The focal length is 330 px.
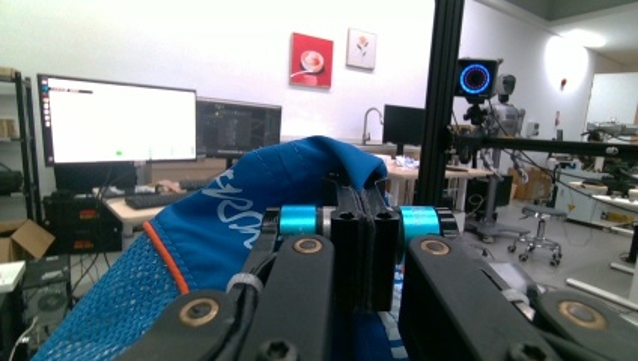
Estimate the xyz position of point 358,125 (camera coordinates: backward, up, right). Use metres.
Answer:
(-3.764, 0.628, 0.454)

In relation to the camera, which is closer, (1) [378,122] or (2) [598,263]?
(2) [598,263]

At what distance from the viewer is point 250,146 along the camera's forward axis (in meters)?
1.866

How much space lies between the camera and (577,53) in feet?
18.801

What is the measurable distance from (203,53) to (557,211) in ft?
10.776

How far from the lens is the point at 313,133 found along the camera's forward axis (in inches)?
137.53

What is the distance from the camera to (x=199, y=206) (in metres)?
0.154

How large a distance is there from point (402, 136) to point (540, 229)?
1.467 metres

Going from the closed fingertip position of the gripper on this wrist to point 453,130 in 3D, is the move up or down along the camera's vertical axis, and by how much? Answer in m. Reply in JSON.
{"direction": "up", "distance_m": 0.200}

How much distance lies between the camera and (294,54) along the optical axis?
3244 millimetres

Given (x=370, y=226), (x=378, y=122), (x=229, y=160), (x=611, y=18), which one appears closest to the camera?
(x=370, y=226)

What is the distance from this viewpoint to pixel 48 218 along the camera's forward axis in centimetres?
221.9

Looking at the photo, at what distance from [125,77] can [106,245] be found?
129.0 cm

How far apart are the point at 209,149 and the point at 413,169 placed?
138.2 centimetres

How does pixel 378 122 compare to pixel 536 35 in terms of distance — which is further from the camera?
pixel 536 35

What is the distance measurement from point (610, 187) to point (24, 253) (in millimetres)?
2915

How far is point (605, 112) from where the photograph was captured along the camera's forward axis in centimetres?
594.0

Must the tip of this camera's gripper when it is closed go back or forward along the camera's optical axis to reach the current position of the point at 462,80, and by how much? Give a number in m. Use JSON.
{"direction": "forward", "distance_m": 0.977}

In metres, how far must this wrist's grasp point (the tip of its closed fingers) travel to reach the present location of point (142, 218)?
1.290

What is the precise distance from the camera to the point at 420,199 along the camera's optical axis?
1.379 metres

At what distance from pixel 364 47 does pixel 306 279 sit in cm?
390.7

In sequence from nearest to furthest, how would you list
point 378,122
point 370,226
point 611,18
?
point 370,226, point 378,122, point 611,18

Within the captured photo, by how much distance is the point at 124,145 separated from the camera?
1459mm

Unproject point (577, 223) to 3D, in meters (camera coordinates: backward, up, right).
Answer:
(-4.024, -0.537, 3.200)

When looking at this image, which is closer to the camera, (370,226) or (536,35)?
(370,226)

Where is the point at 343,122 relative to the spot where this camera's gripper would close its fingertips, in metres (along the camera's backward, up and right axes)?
(-3.549, 0.652, 0.264)

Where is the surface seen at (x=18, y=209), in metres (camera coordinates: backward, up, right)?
(-2.276, -0.208, -2.109)
